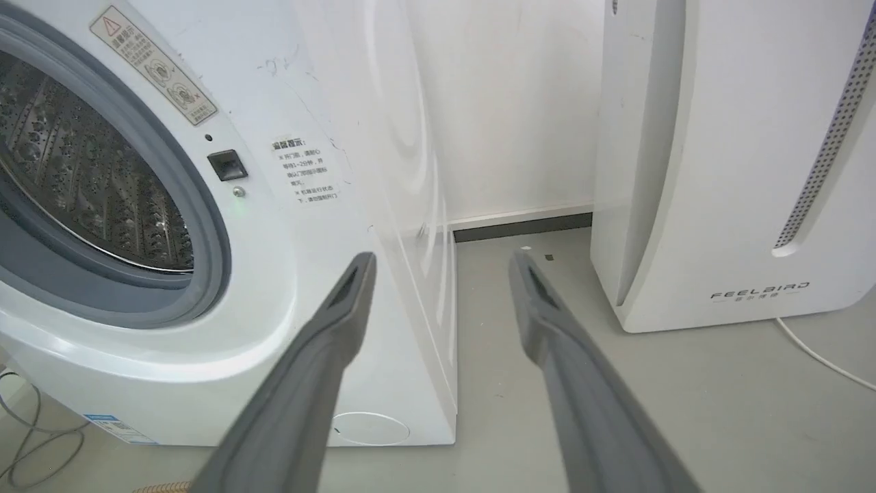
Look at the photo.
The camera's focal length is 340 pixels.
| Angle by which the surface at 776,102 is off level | 87 deg |
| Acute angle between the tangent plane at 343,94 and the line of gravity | 3 deg |
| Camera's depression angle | 38 deg |
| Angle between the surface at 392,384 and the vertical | 0 deg |
